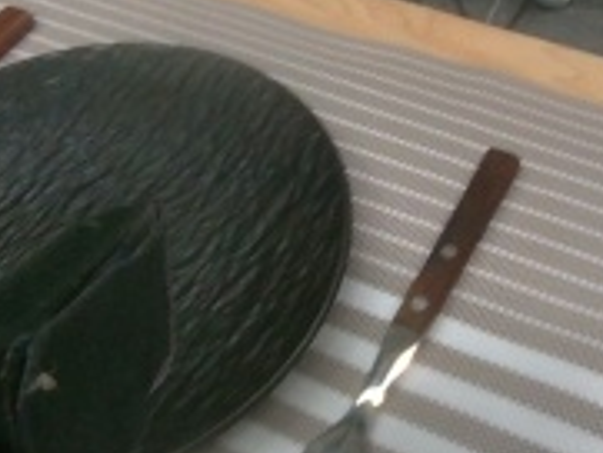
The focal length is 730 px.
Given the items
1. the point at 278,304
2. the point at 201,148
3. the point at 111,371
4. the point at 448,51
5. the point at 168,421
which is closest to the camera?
the point at 111,371

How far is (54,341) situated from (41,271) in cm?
1.1

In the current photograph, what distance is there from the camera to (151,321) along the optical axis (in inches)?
3.47

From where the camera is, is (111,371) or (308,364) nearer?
(111,371)

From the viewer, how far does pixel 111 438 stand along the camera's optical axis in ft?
0.265

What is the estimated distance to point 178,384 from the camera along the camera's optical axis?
0.256 metres

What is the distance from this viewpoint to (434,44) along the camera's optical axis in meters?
0.398

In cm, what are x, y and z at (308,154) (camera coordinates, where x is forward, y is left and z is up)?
(30.4, -0.4, 3.0)

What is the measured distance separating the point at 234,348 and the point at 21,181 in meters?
0.129

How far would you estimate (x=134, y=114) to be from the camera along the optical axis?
33.5 cm

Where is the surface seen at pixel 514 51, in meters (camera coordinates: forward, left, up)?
(0.392, -0.120, 0.098)

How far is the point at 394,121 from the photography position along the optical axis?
13.49 inches

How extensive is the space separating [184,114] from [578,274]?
184 mm

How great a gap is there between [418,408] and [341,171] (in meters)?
0.098

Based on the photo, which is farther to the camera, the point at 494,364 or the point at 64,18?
the point at 64,18

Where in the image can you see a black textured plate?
[61,221]

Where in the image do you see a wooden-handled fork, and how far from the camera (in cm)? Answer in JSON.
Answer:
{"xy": [404, 338], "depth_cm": 26.9}

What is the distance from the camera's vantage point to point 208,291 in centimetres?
28.1

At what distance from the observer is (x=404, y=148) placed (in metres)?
0.332
